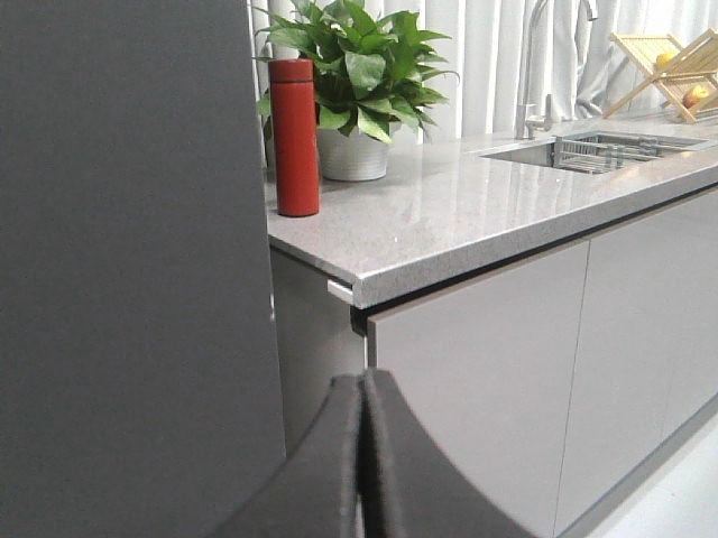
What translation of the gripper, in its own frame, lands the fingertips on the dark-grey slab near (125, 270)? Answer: 6.2in left / 2.6in down / 9.7in forward.
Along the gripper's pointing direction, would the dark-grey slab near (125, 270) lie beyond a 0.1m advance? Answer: Yes.
